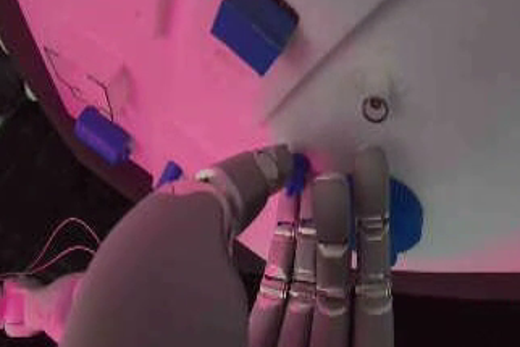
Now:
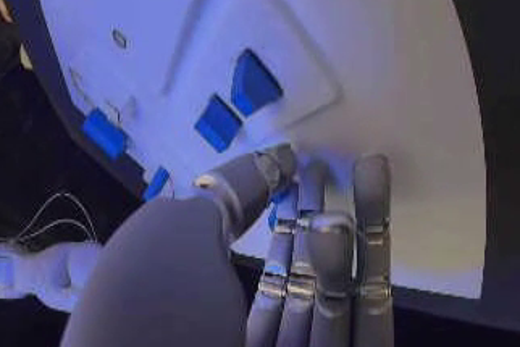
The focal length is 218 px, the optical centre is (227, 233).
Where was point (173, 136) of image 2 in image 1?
[180, 108]
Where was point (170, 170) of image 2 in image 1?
[180, 162]
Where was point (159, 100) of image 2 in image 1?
[155, 54]
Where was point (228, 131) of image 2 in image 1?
[273, 36]
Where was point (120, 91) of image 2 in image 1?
[106, 60]
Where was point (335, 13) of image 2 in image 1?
out of view
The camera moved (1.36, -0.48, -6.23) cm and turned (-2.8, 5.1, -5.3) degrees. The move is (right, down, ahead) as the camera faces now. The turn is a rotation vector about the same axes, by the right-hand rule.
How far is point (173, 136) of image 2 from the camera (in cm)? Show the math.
Same point in image 1: (180, 108)
Lens distortion: too large to triangulate
Depth by eye ≈ 19.2 cm
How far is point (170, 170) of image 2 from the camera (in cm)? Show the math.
Same point in image 1: (180, 162)
Lens distortion: too large to triangulate
Depth by eye ≈ 26.0 cm
